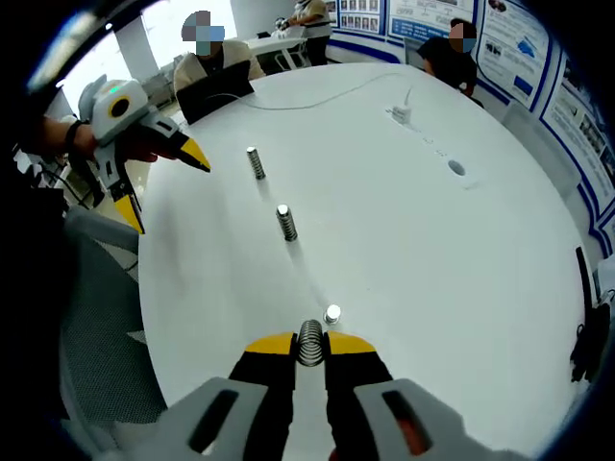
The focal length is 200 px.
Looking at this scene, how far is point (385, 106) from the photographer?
0.40 m

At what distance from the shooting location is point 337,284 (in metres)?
0.22

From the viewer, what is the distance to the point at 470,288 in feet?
0.66

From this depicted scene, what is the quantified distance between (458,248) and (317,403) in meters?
0.26

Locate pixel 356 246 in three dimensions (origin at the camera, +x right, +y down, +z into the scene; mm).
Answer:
(54, 10, 240)

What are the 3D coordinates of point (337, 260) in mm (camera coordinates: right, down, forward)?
(31, 26, 233)

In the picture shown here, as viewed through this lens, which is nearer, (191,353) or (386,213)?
(191,353)

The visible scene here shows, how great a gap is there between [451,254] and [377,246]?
0.11 m

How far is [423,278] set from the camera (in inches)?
8.47

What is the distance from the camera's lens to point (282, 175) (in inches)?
11.90

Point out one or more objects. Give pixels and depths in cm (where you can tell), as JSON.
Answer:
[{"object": "bare pin", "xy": [332, 315]}, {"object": "spring", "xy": [309, 341], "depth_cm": 10.6}]

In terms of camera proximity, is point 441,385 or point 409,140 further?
point 409,140

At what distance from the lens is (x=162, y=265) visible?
0.798ft

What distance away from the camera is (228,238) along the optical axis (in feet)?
0.84

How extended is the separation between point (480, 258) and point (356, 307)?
20.3 centimetres

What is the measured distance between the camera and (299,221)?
261 mm

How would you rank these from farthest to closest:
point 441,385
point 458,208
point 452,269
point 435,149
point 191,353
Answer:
1. point 435,149
2. point 458,208
3. point 452,269
4. point 191,353
5. point 441,385

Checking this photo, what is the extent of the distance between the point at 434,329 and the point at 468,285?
8.0 cm
